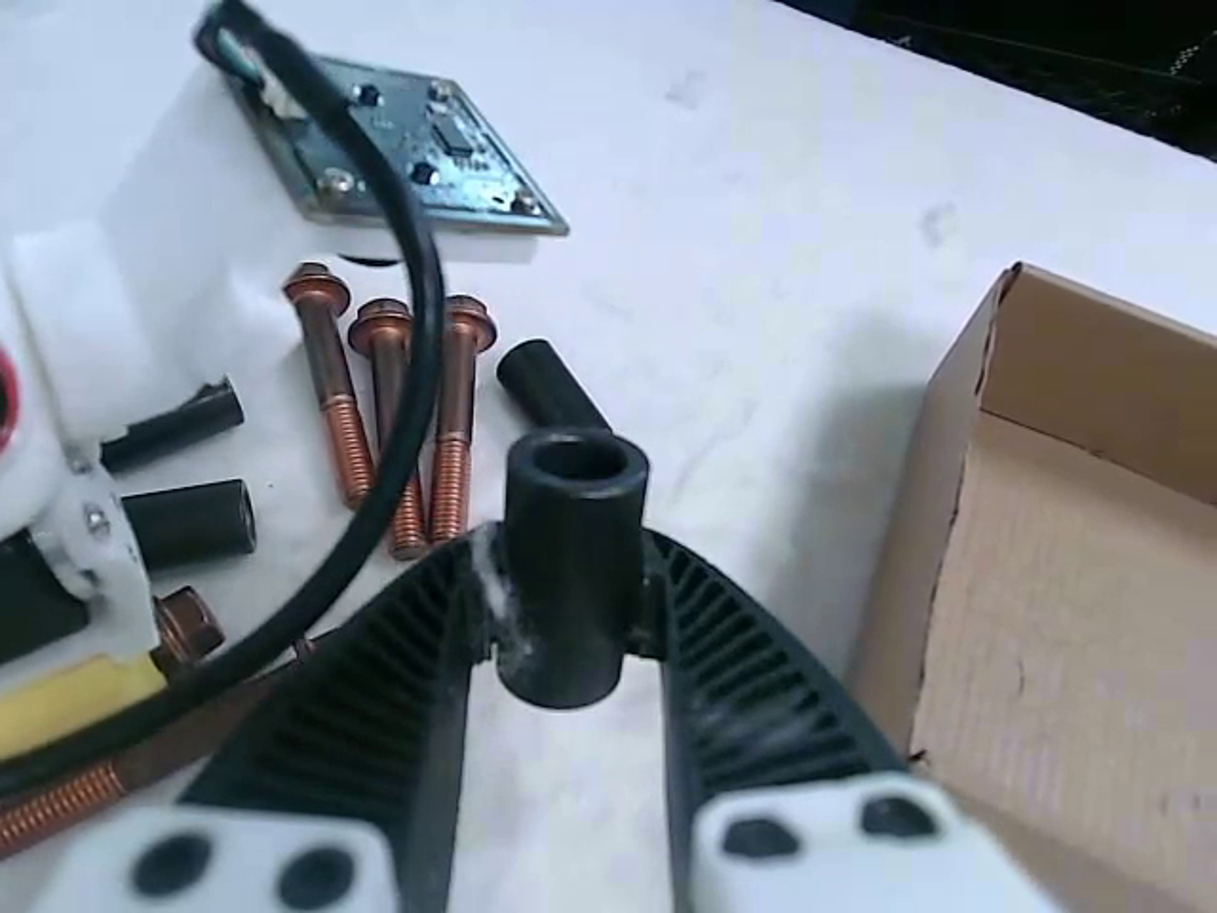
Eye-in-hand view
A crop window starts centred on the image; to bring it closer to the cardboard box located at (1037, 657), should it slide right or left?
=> right
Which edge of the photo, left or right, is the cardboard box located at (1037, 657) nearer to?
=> right
